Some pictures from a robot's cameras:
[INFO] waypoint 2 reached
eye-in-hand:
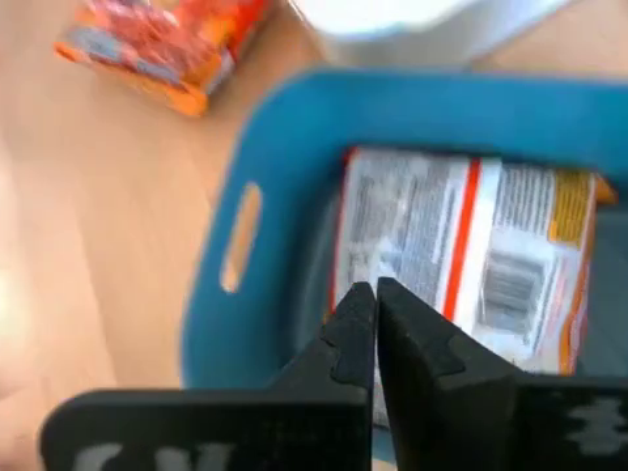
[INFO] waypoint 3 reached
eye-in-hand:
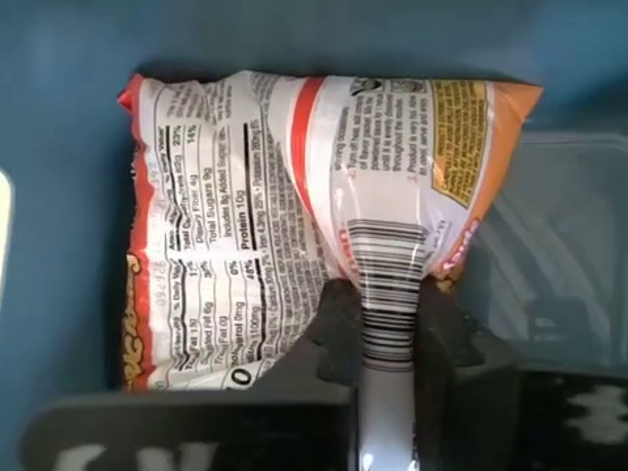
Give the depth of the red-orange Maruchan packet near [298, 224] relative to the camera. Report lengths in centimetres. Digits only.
10.6
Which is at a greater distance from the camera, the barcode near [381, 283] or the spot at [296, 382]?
barcode near [381, 283]
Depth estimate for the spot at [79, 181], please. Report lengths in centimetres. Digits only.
11.0
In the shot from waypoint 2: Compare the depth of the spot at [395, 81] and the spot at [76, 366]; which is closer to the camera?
spot at [395, 81]
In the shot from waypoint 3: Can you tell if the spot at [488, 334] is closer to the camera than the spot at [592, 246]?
Yes.
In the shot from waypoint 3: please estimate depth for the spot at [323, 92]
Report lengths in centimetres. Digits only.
10.1
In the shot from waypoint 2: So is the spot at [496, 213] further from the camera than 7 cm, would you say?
Yes.
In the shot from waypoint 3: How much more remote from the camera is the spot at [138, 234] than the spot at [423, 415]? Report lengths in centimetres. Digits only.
4.3
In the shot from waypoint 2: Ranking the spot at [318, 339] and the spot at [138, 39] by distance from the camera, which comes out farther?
spot at [138, 39]
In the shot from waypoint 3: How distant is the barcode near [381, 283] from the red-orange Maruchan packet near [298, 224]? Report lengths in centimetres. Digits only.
2.7
